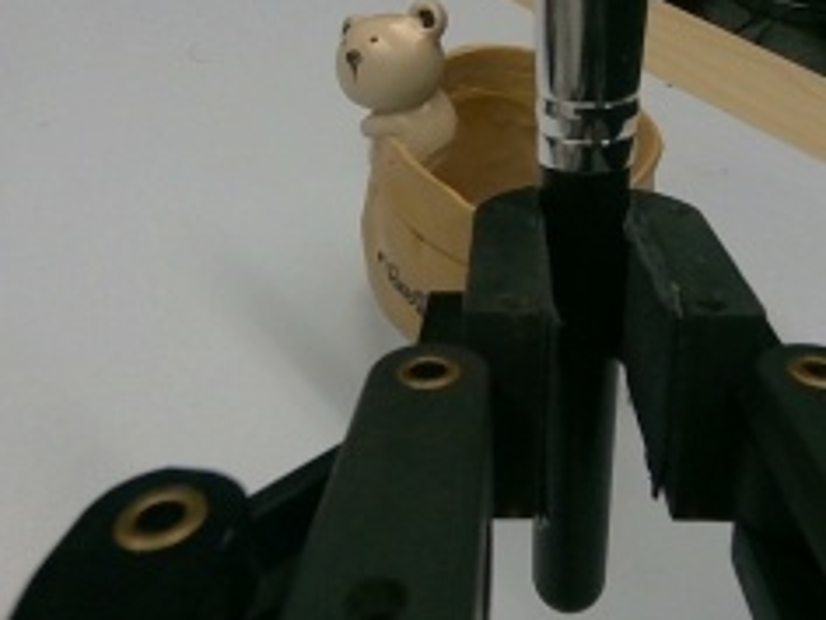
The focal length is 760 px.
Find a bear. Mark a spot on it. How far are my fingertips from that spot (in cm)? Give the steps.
Where the fingertips would meet: at (576, 267), depth ≈ 11.2 cm
Bear: at (390, 57), depth ≈ 18.0 cm
Ahead = object depth - fingertip depth = 18.0 - 11.2 = 6.8 cm
Right of the fingertips ≈ -3.8 cm
Down from the fingertips ≈ -4.5 cm
Total distance = √(ahead² + right² + down²) = √(6.8² + (-3.8)² + (-4.5)²) = 9.0 cm
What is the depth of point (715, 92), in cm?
39.4
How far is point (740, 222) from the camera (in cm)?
28.7
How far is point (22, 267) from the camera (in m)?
0.254
